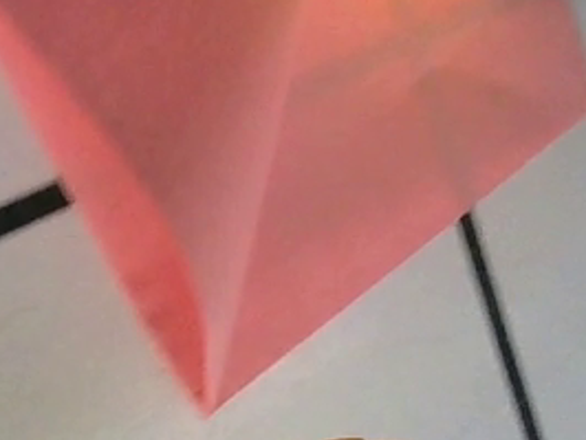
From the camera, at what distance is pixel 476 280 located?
0.152m

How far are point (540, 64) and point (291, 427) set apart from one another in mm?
78

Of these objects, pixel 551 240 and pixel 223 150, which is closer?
pixel 223 150

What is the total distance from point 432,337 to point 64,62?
7.5cm

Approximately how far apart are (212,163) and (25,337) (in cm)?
3.4

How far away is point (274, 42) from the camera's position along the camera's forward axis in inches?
5.04

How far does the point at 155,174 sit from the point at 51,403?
3.3 cm

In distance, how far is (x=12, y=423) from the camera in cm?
11.4

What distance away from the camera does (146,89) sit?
0.119m

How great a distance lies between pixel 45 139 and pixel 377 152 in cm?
5.3

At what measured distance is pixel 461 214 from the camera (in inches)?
5.88

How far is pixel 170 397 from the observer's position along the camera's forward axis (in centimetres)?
12.5

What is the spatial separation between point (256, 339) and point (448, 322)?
37 millimetres

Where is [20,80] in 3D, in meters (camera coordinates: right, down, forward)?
(-0.034, -0.018, 0.111)

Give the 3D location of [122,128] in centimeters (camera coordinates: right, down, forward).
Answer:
(-2.3, -1.2, 11.8)

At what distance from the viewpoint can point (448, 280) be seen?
0.489 ft

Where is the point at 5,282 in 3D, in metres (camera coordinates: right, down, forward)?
(-0.036, 0.008, 0.112)

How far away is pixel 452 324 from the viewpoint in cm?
15.0

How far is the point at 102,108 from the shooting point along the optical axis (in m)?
0.116

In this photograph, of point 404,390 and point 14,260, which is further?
point 404,390
